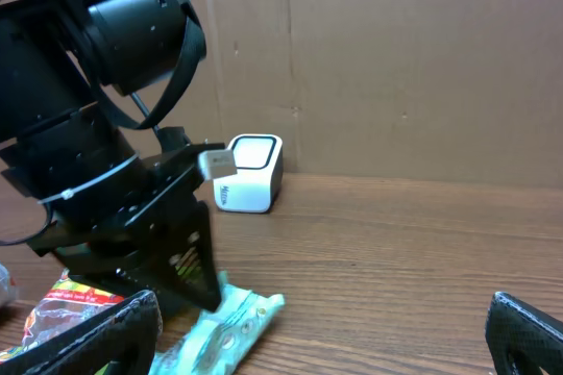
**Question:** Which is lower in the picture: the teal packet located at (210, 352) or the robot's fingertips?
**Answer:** The teal packet located at (210, 352)

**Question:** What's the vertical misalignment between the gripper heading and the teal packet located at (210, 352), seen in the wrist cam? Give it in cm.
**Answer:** Down: 13.8 cm

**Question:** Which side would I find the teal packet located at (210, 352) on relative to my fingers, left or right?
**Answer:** Left

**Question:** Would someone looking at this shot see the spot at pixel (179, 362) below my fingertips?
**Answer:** Yes

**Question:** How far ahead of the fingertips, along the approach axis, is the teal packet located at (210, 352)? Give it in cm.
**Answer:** Roughly 9.7 cm

